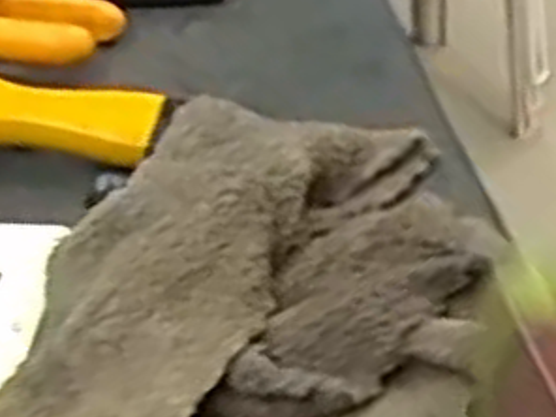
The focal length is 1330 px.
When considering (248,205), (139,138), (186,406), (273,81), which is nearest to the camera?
(186,406)

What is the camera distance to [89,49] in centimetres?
55.9

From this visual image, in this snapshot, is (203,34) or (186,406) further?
(203,34)

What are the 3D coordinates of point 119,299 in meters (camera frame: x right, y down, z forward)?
(-0.045, 0.026, 0.371)

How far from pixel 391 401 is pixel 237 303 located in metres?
0.052

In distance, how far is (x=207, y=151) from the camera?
1.362 ft

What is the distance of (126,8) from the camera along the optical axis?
598 millimetres

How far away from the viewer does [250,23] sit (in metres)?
0.594

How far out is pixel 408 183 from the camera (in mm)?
476

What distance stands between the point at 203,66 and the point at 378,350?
223 millimetres

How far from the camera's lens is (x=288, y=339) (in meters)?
0.383

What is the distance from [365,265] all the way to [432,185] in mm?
83

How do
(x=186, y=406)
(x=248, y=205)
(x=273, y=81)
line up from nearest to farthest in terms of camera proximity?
(x=186, y=406) → (x=248, y=205) → (x=273, y=81)

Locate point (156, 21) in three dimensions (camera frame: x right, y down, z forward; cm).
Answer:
(-5.4, -8.3, 59.6)

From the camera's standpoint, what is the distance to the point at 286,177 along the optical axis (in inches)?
16.16

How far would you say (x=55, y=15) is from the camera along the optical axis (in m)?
0.571

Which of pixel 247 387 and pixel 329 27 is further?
pixel 329 27

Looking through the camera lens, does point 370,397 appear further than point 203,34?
No

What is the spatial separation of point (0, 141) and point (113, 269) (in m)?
0.139

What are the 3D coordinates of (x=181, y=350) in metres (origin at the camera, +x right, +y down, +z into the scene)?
(-0.027, 0.039, 0.366)

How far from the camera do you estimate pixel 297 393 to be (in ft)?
1.197

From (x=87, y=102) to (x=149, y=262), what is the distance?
13.3 cm

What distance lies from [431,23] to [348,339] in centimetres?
179.4
